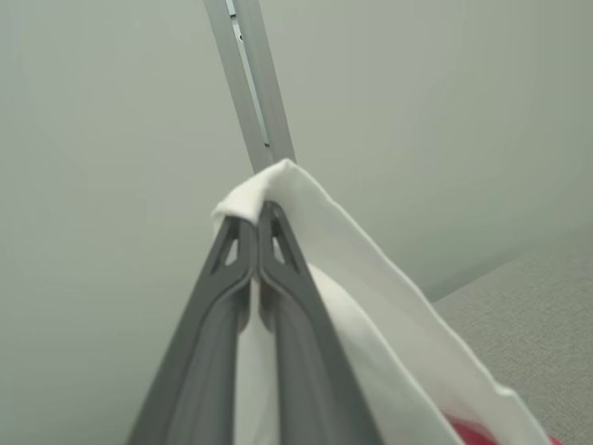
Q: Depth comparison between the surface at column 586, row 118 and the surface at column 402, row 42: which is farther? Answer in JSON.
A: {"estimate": "surface at column 586, row 118"}
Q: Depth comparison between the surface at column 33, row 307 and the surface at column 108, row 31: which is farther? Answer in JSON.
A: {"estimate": "surface at column 33, row 307"}
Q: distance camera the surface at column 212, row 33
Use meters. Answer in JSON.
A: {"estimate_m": 0.422}
